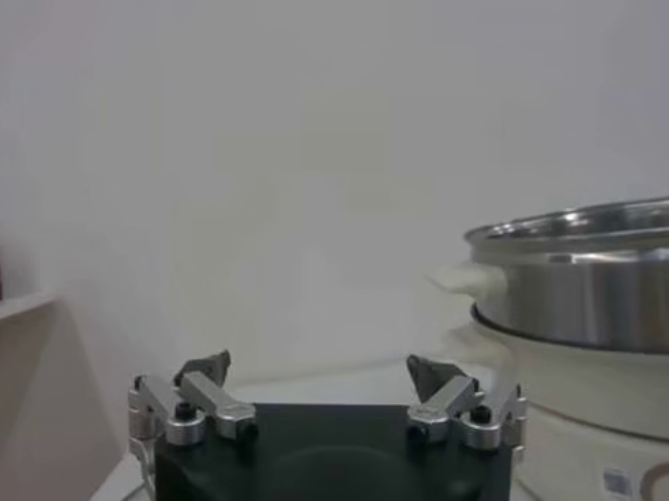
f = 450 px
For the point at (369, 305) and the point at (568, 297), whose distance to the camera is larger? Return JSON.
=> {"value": "point at (369, 305)"}
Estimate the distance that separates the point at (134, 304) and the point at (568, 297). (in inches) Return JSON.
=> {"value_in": 25.7}
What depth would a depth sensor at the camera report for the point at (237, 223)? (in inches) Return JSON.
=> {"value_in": 28.4}
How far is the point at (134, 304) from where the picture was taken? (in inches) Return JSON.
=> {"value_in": 28.8}
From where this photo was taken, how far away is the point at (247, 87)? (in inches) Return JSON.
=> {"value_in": 27.6}
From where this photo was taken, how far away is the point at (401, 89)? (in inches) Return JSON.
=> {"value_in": 27.8}
